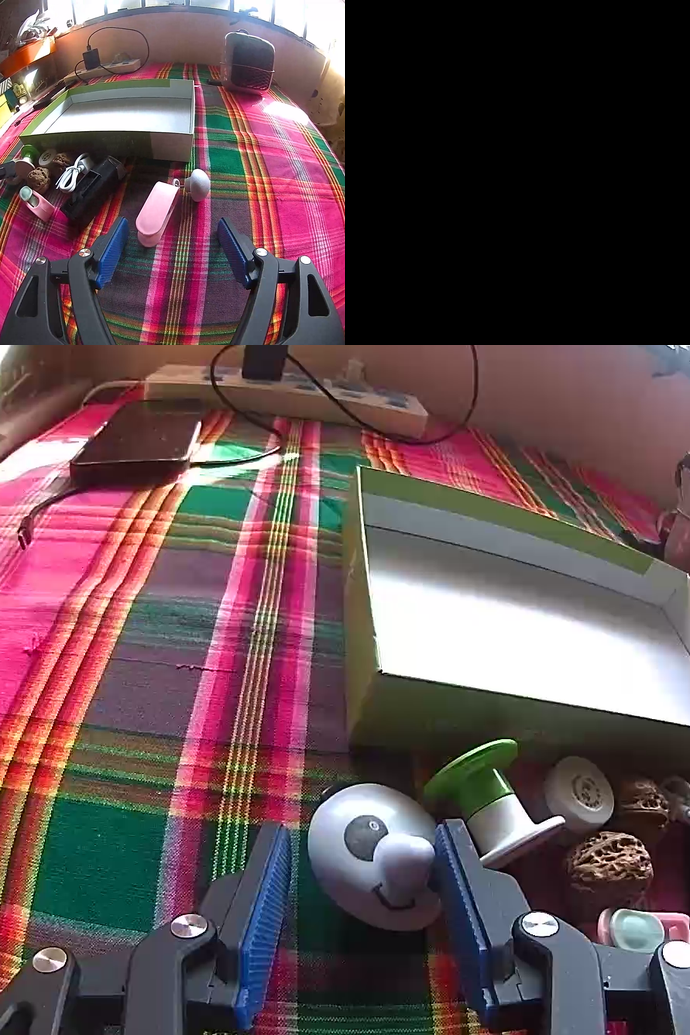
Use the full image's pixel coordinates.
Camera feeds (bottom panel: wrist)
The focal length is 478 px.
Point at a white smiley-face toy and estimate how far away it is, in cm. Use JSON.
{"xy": [373, 860], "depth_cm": 11.3}
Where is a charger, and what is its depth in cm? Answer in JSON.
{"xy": [268, 346], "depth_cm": 31.8}
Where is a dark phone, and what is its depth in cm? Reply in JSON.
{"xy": [141, 443], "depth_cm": 24.3}
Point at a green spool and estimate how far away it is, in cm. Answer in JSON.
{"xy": [485, 791], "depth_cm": 13.0}
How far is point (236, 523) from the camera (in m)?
0.224
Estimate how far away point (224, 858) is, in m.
0.125
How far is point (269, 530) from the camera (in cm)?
22.4
